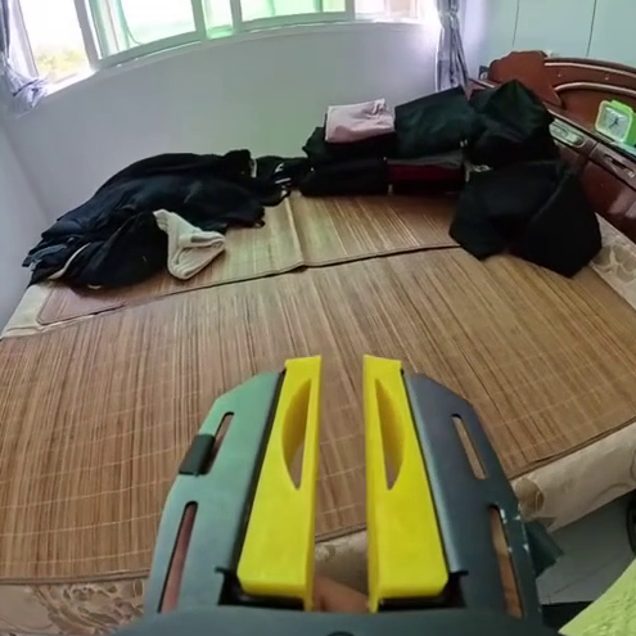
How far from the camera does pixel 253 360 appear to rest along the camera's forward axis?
0.796 m

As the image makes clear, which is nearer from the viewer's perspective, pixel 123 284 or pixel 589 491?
pixel 589 491

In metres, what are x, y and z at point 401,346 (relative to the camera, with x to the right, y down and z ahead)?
(0.183, 0.060, 0.780)

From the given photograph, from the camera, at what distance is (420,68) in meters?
1.943

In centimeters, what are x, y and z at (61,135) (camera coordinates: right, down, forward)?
(-155.4, -115.1, 176.1)

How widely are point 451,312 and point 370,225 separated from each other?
44.7 cm

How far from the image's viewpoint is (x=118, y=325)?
923 mm

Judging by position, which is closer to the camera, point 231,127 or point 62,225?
point 62,225

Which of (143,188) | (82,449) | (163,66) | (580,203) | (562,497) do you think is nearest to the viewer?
(562,497)

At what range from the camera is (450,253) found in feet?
3.343

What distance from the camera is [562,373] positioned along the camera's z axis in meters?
0.685

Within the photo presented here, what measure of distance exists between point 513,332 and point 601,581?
0.853 meters

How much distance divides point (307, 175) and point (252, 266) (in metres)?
0.517

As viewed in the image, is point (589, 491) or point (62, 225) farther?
point (62, 225)

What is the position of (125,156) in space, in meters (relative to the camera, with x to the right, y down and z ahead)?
(-1.177, -1.016, 1.961)

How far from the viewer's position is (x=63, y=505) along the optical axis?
0.555 m

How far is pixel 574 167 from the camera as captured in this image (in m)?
1.131

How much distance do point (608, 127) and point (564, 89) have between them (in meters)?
0.367

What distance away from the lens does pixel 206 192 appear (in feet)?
4.072

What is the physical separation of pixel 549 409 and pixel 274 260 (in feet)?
2.668

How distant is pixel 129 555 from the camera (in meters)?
0.489

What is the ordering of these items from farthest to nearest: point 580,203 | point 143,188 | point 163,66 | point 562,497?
1. point 163,66
2. point 143,188
3. point 580,203
4. point 562,497

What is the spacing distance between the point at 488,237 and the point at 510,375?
50.3 cm
